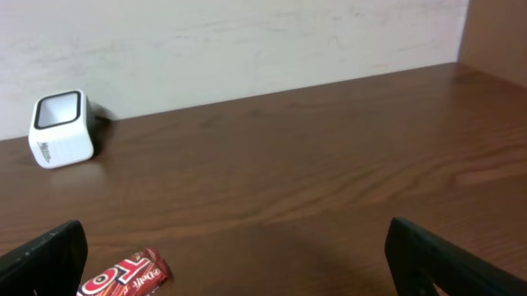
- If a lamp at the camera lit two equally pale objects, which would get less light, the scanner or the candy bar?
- The scanner
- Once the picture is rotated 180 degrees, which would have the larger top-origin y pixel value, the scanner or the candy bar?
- The scanner
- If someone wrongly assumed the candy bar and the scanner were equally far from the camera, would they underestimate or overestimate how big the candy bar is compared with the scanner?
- Overestimate
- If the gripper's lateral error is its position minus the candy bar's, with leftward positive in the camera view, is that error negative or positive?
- Negative
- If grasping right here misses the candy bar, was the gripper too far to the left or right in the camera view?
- Right
